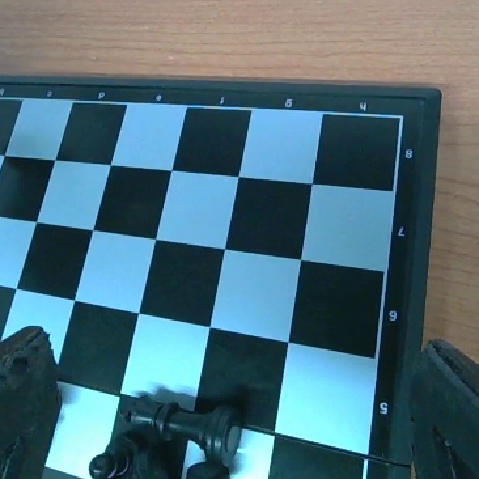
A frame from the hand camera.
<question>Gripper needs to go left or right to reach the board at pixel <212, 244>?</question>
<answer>From what I can see, left.</answer>
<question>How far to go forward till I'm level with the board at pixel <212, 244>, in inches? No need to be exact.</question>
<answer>4 in from the fingertips.</answer>
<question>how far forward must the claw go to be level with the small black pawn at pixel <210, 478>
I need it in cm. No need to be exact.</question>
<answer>4 cm or so.</answer>
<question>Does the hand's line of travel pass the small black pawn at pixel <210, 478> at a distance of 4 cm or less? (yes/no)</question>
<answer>No</answer>
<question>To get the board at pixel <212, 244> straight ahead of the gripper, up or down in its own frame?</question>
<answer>It's down in the gripper's frame.</answer>
